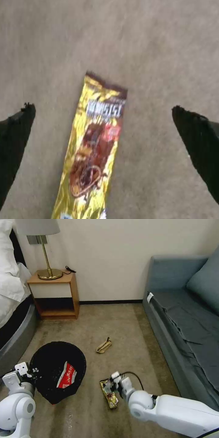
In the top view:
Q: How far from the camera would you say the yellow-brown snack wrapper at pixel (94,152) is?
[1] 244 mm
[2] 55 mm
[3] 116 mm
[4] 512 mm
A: 1
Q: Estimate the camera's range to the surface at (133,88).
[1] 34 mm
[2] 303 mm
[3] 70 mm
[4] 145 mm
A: 2
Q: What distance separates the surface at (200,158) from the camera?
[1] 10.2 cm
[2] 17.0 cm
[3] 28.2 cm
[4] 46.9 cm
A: 1
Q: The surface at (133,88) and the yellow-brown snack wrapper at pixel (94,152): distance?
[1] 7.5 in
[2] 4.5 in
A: 2
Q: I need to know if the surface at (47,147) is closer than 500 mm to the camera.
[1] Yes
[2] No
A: 1
